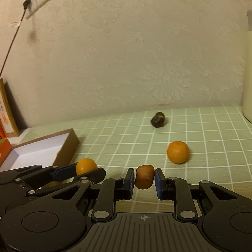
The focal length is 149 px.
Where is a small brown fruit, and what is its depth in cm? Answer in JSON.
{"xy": [144, 176], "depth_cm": 12.8}
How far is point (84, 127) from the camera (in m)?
0.445
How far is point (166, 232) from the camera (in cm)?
4.8
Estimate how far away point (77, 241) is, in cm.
3.9
